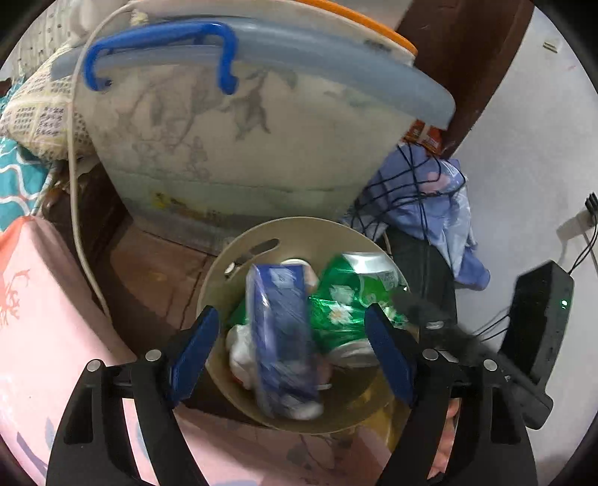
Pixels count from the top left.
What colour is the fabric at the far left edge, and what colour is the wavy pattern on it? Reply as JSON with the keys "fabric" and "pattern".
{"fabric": "teal", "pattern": "white"}
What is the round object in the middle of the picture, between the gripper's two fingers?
A waste bin
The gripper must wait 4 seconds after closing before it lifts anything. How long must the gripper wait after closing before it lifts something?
It must wait 4 seconds.
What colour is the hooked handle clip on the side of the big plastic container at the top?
Bright blue
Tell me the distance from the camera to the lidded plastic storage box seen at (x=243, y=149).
That's 192 millimeters.
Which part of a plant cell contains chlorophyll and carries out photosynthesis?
The chloroplast
